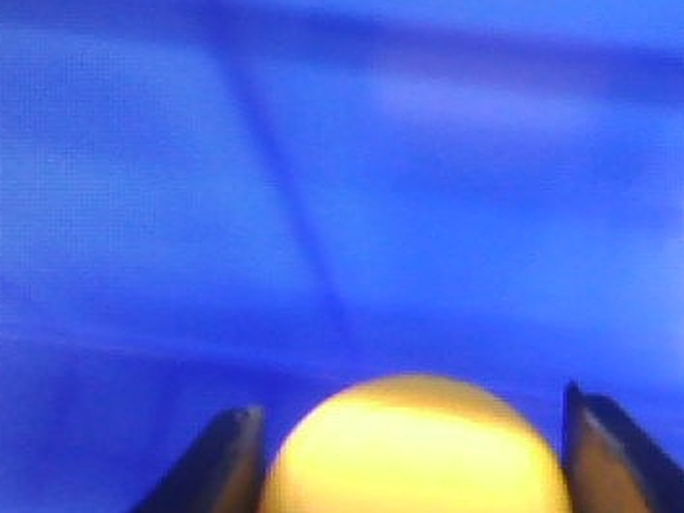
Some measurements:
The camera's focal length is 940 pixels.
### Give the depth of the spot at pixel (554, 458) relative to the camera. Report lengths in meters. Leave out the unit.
0.107

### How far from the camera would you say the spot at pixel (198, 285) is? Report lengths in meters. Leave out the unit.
0.155

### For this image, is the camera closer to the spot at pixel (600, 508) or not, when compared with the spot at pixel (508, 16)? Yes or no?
No.

